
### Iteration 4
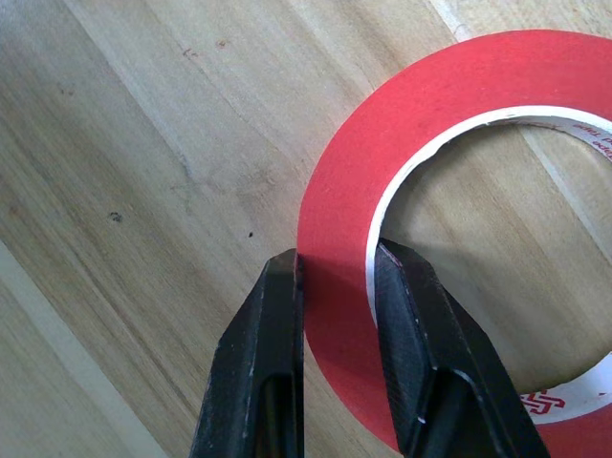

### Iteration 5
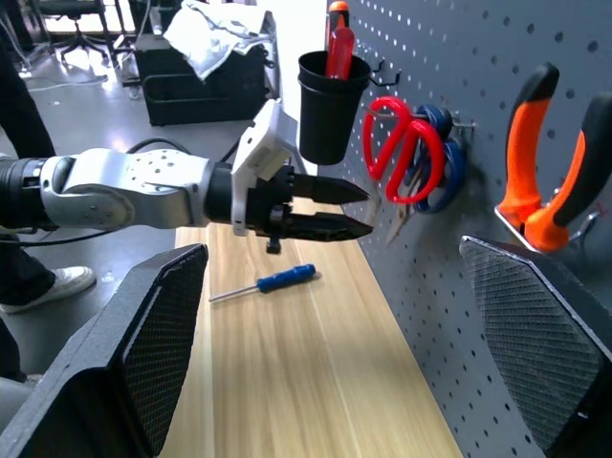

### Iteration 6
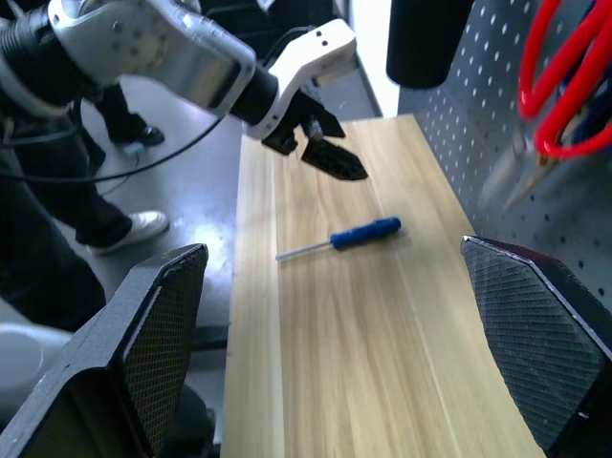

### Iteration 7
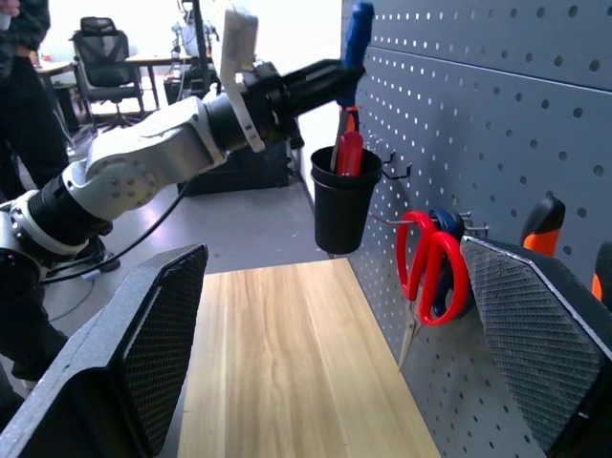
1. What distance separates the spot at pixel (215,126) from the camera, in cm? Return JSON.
{"value_cm": 31.4}
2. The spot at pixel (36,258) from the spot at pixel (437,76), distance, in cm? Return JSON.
{"value_cm": 39.5}
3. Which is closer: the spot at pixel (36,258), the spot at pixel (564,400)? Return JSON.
{"value": "spot at pixel (564,400)"}
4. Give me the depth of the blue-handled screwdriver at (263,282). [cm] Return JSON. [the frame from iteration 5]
{"value_cm": 50.1}
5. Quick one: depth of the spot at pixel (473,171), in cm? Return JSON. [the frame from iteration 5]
{"value_cm": 28.1}
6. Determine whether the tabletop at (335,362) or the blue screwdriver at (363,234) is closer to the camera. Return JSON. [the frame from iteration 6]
{"value": "tabletop"}
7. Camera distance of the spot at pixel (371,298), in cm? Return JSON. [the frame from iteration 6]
{"value_cm": 38.0}
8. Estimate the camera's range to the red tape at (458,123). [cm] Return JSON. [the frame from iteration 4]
{"value_cm": 9.2}
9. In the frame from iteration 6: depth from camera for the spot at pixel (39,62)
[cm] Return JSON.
{"value_cm": 25.1}
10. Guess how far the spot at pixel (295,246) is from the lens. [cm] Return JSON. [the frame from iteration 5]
{"value_cm": 57.6}
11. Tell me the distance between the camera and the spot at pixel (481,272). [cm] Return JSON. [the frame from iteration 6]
{"value_cm": 9.4}
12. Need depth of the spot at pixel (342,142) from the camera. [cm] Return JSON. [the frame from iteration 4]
{"value_cm": 9.8}
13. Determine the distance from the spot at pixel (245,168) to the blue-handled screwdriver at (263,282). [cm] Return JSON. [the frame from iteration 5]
{"value_cm": 23.4}
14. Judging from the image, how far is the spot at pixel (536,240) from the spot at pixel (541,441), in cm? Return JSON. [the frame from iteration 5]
{"value_cm": 14.0}
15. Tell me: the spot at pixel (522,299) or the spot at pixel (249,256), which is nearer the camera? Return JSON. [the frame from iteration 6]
{"value": "spot at pixel (522,299)"}
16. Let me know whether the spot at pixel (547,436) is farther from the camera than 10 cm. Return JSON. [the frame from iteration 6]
{"value": false}
